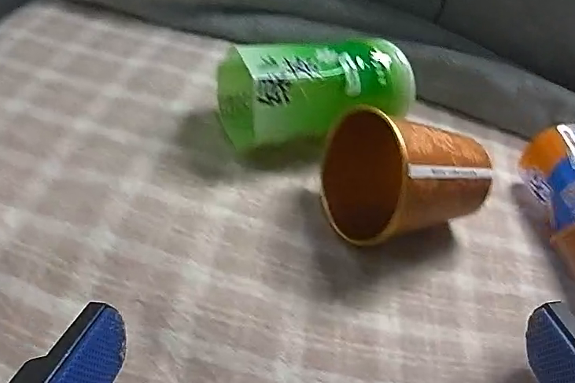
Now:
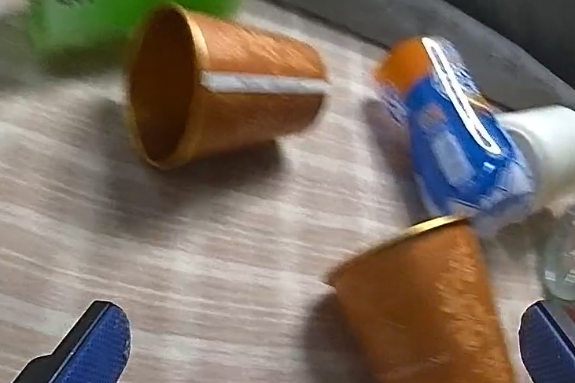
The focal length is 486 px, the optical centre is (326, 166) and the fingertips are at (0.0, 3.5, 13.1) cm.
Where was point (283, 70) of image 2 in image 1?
[459, 160]
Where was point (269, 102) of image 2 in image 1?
[452, 187]
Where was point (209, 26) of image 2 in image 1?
[402, 125]
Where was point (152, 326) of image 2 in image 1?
[365, 374]
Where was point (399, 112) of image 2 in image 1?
[544, 192]
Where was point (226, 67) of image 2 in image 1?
[419, 158]
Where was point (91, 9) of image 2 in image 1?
[287, 110]
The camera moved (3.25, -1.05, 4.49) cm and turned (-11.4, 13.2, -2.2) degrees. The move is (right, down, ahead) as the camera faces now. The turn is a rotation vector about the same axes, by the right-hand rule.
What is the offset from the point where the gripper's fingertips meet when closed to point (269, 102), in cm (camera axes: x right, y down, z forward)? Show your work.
Match in image 1: (452, 187)
Lens distortion: small
Corrected for the turn = (452, 187) rotated by (11.4, -13.2, 2.2) degrees = (339, 93)
Shift in x = 339 − 269 = 70 px
Pixels from centre = 339 − 326 = 13 px
Depth = (focal length × move right − pixels from centre × move ahead) / shift = (486 × 3.25 − 13 × 4.49) / 70 = (1579.5 − 58.37) / 70 = 1521.13 / 70 = 21.7 cm
Right of the camera = (x − centre x) × depth / focal length = (269 − 326) × 21.7 / 486 = -2.5 cm
Down from the camera = (y − centre y) × depth / focal length = (102 − 166) × 21.7 / 486 = -2.9 cm
Offset = (right, down, depth) − fingertips = (-2.5, -2.9, 21.7) − (0.0, 3.5, 13.1) = (-2.5, -6.4, 8.6) cm
If I closed now, would that point be between the fingertips? no
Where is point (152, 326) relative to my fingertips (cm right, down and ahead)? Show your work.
Match in image 1: (365, 374)
Lens distortion: too large to triangulate
Depth by eye ≈ 17.0 cm
Right of the camera ≈ -6.6 cm
Down from the camera ≈ 6.1 cm
Offset = (right, down, depth) − fingertips = (-6.6, 6.1, 17.0) − (0.0, 3.5, 13.1) = (-6.6, 2.6, 3.9) cm
If I closed now, would that point be between the fingertips? no
